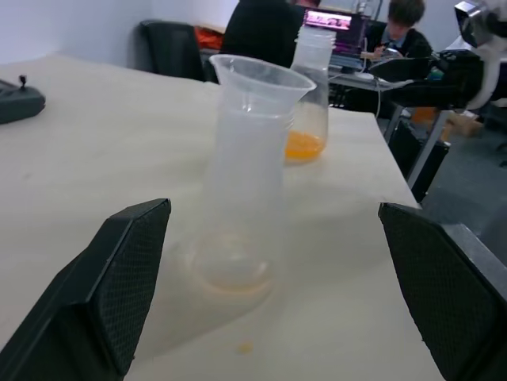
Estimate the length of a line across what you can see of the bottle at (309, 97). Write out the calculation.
True size ≈ 17.3 cm
Edges: (305, 160), (315, 29)
Size in the image = √((315 − 305)² + (160 − 29)²) = 131 px
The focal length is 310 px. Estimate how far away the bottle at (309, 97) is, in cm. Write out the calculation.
Distance = focal length × true size ÷ size in the image = 310 × 17.3 ÷ 131 = 40.9 cm
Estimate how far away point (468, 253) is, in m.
0.066
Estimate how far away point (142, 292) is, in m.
0.077
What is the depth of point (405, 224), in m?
0.087
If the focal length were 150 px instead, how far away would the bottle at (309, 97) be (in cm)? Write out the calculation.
Distance = focal length × true size ÷ size in the image = 150 × 17.3 ÷ 131 = 19.8 cm
